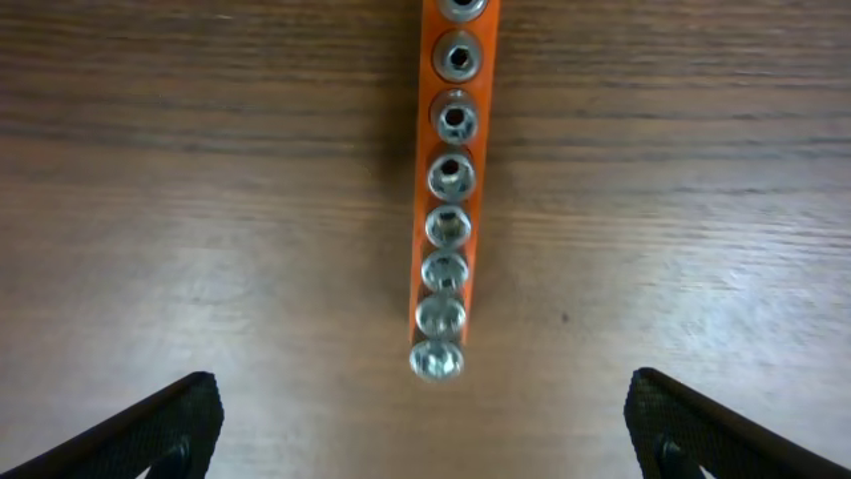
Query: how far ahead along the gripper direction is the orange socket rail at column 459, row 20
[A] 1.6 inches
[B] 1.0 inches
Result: B
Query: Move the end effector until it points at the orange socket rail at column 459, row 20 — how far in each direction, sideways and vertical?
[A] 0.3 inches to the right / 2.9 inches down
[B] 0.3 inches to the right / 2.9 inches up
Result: B
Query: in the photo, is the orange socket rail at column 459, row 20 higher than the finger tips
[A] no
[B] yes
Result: B
